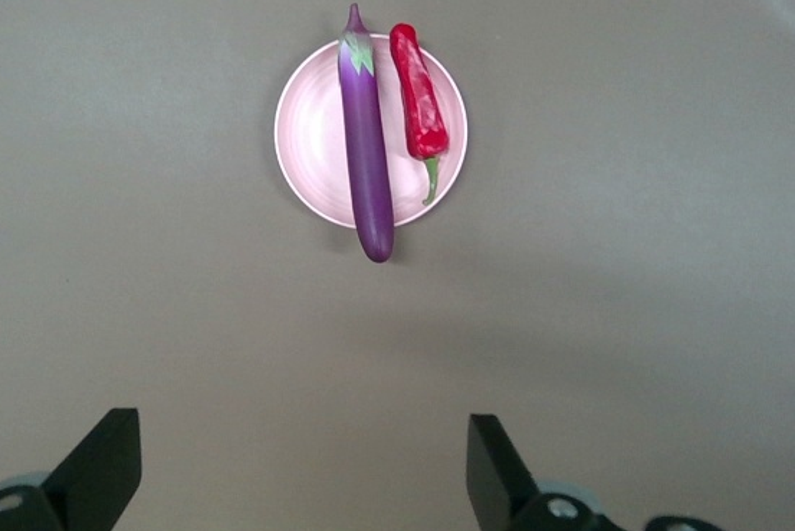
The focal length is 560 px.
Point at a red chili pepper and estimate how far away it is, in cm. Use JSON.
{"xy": [426, 134], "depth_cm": 55.5}
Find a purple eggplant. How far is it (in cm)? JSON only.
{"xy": [368, 174], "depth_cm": 54.3}
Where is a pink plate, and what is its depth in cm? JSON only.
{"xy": [308, 121], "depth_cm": 59.1}
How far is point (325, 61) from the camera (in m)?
0.57
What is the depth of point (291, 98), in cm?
57.6
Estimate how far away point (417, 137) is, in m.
0.56
